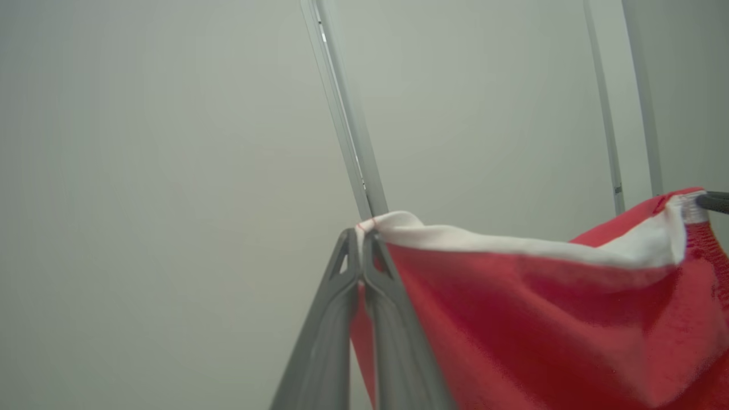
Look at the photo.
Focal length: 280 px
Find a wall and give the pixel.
(171, 171)
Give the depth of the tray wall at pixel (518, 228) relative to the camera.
I can't find the tray wall in this picture.
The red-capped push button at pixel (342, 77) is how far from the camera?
No red-capped push button in view, so I can't say.
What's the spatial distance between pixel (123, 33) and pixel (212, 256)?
About 39.0 cm.
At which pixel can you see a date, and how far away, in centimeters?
I can't find the date in this picture.
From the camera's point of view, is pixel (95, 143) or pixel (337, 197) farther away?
Pixel (337, 197).
